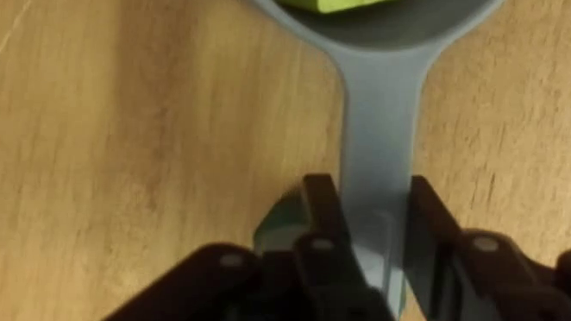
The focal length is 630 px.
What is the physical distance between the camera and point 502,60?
220 mm

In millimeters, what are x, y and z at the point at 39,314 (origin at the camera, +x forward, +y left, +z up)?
(201, 79, -50)

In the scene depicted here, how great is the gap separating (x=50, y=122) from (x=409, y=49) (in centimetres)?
10.7

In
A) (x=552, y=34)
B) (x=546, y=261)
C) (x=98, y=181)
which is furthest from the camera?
(x=546, y=261)

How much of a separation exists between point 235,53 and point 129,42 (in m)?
0.03

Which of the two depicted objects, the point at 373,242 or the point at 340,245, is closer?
the point at 340,245

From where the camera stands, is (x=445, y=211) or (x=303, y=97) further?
(x=303, y=97)

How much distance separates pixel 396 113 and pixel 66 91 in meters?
0.10

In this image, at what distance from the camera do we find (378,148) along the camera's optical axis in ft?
0.51

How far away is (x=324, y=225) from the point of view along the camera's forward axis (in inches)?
5.42

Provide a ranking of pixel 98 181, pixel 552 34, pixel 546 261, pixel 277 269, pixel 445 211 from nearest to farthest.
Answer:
pixel 277 269 → pixel 445 211 → pixel 98 181 → pixel 552 34 → pixel 546 261

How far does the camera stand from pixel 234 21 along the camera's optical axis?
0.19 m

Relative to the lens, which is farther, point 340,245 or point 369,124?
point 369,124

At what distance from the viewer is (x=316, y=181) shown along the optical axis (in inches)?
6.33

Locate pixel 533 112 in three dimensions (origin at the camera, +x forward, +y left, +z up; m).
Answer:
(0.228, -0.087, 0.017)

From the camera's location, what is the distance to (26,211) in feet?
0.63

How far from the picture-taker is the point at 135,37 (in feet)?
0.61

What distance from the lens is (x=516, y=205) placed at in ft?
0.78

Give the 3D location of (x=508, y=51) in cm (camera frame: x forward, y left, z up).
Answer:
(21.9, -7.6, 3.7)

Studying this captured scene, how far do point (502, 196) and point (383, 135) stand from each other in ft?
0.32

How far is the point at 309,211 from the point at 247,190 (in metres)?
0.06

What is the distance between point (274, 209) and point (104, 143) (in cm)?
5.9

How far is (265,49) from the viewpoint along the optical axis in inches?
7.78
